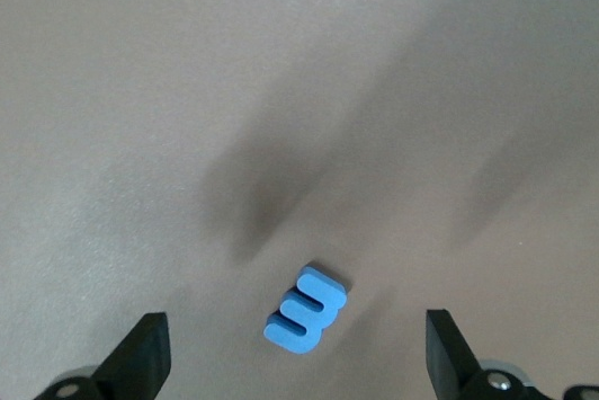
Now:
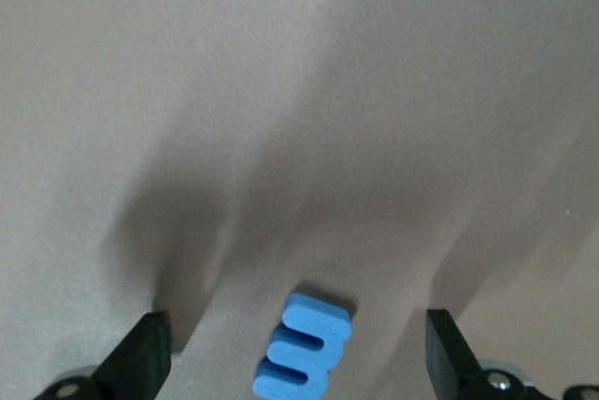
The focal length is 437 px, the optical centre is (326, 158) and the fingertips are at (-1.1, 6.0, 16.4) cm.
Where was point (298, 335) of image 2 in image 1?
[305, 297]
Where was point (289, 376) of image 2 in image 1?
[293, 328]
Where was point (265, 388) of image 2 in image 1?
[273, 333]
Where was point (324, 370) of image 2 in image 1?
[320, 328]
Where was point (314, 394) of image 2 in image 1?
[309, 345]
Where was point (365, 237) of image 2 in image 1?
[368, 232]
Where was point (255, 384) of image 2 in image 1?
[265, 329]
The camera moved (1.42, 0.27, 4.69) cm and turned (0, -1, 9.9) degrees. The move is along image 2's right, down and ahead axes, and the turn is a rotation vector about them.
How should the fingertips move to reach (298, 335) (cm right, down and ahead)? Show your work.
Match in image 1: (305, 297)
Lens distortion: small
With the camera's turn undone = (305, 297) rotated by (0, 1, -9.9) degrees = (337, 298)
Disparity in x = 337 - 298 = 39 px
Pixels from centre = 337 - 326 = 11 px
Depth = (focal length * move right - pixels from centre * move ahead) / disparity = (437 * 1.42 - 11 * 4.69) / 39 = (620.54 - 51.59) / 39 = 568.95 / 39 = 14.6 cm
Right of the camera = (x - centre x) * depth / focal length = (298 - 326) * 14.6 / 437 = -0.9 cm
Down from the camera = (y - centre y) * depth / focal length = (335 - 158) * 14.6 / 437 = 5.9 cm
From the fingertips = (right, down, depth) - fingertips = (-0.9, 5.9, 14.6) - (-1.1, 6.0, 16.4) = (0.2, -0.1, -1.8) cm
Between the fingers? yes
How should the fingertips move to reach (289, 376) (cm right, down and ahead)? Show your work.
Match in image 1: (293, 328)
Lens distortion: small
With the camera's turn undone = (293, 328) rotated by (0, 1, -9.9) degrees = (330, 330)
Disparity in y = 330 - 376 = -46 px
Pixels from centre = 330 - 158 = 172 px
Depth = (focal length * move down - pixels from centre * move ahead) / disparity = (437 * 0.27 - 172 * 4.69) / (-46) = (117.99 - 806.68) / (-46) = -688.69 / (-46) = 15.0 cm
Right of the camera = (x - centre x) * depth / focal length = (289 - 326) * 15.0 / 437 = -1.3 cm
Down from the camera = (y - centre y) * depth / focal length = (376 - 158) * 15.0 / 437 = 7.5 cm
From the fingertips = (right, down, depth) - fingertips = (-1.3, 7.5, 15.0) - (-1.1, 6.0, 16.4) = (-0.2, 1.5, -1.4) cm
Between the fingers? maybe
